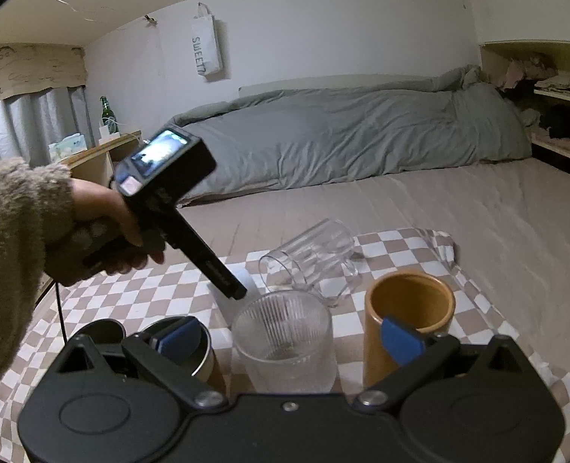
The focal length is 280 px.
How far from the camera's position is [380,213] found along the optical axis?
2.471ft

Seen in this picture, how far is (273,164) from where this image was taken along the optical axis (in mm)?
1024

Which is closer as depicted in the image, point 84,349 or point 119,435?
point 119,435

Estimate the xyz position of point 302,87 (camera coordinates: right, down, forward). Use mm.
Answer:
(81, -708, 1245)

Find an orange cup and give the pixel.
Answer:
(409, 318)

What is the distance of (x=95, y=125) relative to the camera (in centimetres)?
124.5

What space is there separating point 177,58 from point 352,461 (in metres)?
1.546

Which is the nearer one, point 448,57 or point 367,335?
point 367,335

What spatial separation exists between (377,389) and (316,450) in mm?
24

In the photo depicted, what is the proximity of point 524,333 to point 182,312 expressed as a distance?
0.545 meters

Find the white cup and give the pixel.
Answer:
(246, 279)

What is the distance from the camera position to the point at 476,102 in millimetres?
1057

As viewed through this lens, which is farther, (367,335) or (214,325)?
(214,325)

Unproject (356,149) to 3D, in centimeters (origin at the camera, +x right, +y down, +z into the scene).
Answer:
(27.5, -32.1, 103.1)

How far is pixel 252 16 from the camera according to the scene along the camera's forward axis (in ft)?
3.532

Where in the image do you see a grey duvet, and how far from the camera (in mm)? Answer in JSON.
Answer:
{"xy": [343, 134], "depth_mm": 1049}

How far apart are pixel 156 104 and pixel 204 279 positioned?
3.938 feet

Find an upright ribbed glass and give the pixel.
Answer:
[282, 337]

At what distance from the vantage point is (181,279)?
0.477 m

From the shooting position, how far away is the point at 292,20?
1099 millimetres

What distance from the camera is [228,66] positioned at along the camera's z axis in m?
1.194
